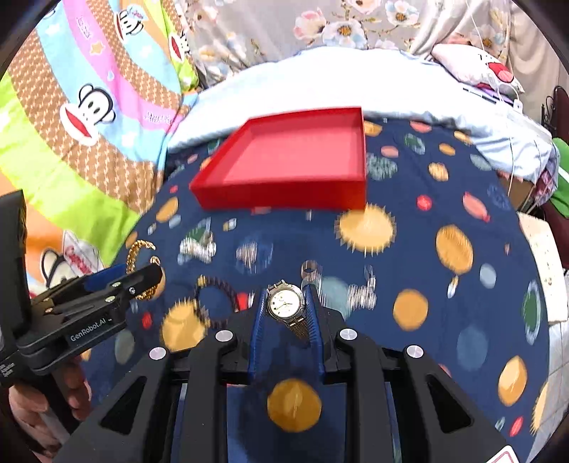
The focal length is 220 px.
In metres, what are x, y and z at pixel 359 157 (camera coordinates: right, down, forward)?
(0.117, -0.130, 0.319)

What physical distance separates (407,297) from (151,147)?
0.66 metres

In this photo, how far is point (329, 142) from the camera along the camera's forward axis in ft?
1.20

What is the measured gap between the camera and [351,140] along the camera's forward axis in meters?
0.35

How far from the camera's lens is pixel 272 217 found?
0.28m

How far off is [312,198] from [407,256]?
0.413 feet

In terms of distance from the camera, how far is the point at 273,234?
0.864ft

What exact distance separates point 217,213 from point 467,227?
1.124ft

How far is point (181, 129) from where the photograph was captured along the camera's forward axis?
1.799ft

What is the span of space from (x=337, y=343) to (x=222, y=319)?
169mm

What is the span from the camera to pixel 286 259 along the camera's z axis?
239mm

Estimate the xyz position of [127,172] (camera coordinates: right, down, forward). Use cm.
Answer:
(-41.3, -17.5, 44.6)

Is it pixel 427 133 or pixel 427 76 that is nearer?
pixel 427 133

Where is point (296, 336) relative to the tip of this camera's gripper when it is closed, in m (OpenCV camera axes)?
(0.008, 0.050, 0.056)

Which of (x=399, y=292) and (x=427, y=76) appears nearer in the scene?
(x=399, y=292)

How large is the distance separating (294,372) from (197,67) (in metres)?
1.31

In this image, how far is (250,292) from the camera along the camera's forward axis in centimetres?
22.6

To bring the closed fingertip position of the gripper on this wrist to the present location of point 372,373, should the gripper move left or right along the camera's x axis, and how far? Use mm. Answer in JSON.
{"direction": "right", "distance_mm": 26}

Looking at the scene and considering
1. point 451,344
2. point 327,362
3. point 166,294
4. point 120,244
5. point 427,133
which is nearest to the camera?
point 327,362

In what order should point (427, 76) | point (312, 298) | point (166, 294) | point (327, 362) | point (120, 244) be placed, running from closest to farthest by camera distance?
point (327, 362) → point (312, 298) → point (166, 294) → point (120, 244) → point (427, 76)

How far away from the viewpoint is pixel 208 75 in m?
0.96

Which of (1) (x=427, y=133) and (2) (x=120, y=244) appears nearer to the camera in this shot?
(1) (x=427, y=133)

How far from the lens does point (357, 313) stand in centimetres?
18.5

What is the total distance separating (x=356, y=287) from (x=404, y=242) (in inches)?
2.95

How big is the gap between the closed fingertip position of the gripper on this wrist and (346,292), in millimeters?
92

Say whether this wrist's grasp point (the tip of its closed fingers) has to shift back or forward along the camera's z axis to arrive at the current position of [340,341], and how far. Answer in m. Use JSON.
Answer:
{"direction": "back", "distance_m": 0.055}

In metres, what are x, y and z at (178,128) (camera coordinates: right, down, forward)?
(-0.334, -0.349, 0.568)
